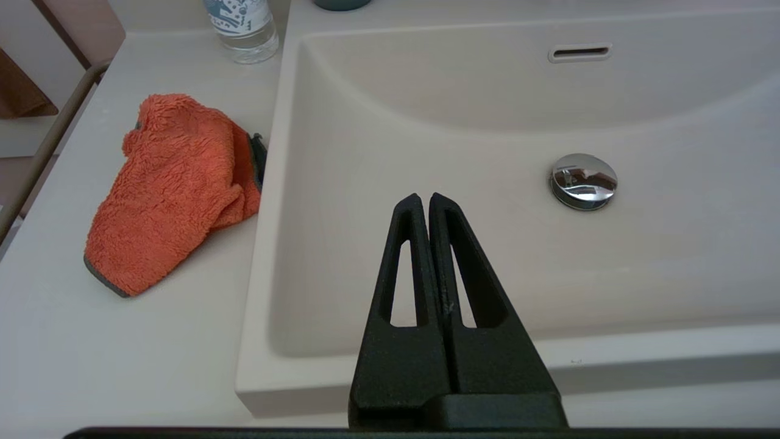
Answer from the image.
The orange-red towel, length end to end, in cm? My estimate is 15.7 cm.
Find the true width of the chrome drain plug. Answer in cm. Something like 6.7 cm.
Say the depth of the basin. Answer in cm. Its depth is about 46.3 cm.
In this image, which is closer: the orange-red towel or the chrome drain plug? Going with the orange-red towel.
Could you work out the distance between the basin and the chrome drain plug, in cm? Straight line: 18.3 cm.
